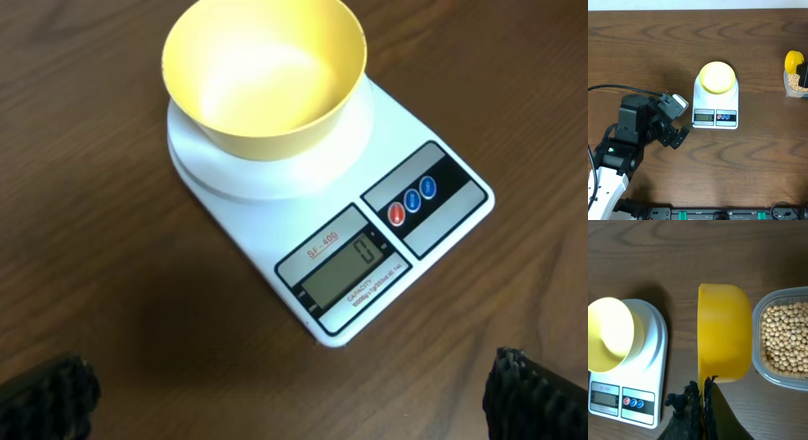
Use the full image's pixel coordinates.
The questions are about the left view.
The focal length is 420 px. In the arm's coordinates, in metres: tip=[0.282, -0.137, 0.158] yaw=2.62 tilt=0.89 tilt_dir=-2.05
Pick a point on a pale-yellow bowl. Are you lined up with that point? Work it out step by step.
Pale-yellow bowl: at (264, 77)
Going straight down, the gripper lands at: (307, 406)
Error right in the image: about -0.028 m
Error up in the image: about 0.207 m
Image right, in the arm's axes = (cos(yaw), sin(yaw)) = (cos(2.62), sin(2.62)) = (-0.867, 0.498)
Image up, in the arm's axes = (-sin(yaw), cos(yaw)) = (-0.498, -0.867)
Move = error right * image right + error up * image up = -0.028 * (-0.867, 0.498) + 0.207 * (-0.498, -0.867) = (-0.079, -0.193) m
Goal = tip + move = (0.282, -0.137) + (-0.079, -0.193) = (0.203, -0.330) m
Length of the move = sqrt((-0.079)^2 + (-0.193)^2) = 0.209 m
Lined up (within 0.02 m)? 0.209 >= 0.02, so no
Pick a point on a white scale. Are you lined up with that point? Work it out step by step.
White scale: at (395, 220)
Going straight down, the gripper lands at: (307, 406)
Error right in the image: about 0.057 m
Error up in the image: about 0.110 m
Image right, in the arm's axes = (cos(yaw), sin(yaw)) = (cos(2.62), sin(2.62)) = (-0.867, 0.498)
Image up, in the arm's axes = (-sin(yaw), cos(yaw)) = (-0.498, -0.867)
Move = error right * image right + error up * image up = 0.057 * (-0.867, 0.498) + 0.110 * (-0.498, -0.867) = (-0.104, -0.067) m
Goal = tip + move = (0.282, -0.137) + (-0.104, -0.067) = (0.178, -0.204) m
Length of the move = sqrt((-0.104)^2 + (-0.067)^2) = 0.124 m
Lined up (within 0.02 m)? 0.124 >= 0.02, so no
